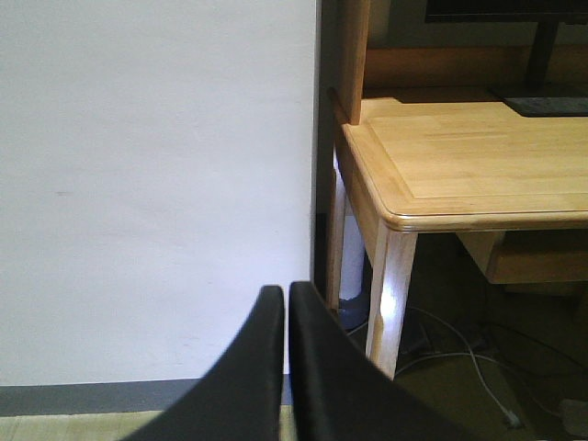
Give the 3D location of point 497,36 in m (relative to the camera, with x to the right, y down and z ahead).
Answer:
(0.452, -0.353, 0.984)

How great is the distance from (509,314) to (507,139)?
35.64 inches

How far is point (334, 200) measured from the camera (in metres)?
1.056

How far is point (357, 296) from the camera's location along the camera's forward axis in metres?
1.353

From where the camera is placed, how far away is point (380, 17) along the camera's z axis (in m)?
0.937

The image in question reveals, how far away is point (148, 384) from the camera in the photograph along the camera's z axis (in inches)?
42.89

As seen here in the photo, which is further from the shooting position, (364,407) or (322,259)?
(322,259)

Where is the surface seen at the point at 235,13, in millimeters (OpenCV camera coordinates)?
(-75, -284, 691)

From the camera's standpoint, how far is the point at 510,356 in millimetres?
1299

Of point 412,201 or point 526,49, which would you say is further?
point 526,49

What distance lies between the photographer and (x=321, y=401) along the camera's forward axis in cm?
6.8

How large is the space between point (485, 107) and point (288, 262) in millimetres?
481

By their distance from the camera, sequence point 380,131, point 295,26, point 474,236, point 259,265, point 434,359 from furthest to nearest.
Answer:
point 434,359, point 259,265, point 380,131, point 295,26, point 474,236

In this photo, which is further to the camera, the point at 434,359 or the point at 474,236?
the point at 434,359

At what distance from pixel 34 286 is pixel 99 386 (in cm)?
31.4

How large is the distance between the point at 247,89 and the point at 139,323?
0.573 metres

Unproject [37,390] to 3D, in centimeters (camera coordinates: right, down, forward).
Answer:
(-58.5, 44.5, 108.0)

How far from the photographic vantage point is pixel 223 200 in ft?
2.798

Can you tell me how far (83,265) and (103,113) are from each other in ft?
1.080

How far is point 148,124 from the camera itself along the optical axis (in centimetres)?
77.1

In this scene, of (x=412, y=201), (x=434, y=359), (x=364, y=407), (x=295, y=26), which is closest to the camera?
(x=364, y=407)

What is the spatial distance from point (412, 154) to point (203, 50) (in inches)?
14.16

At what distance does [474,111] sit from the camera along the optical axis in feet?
2.777
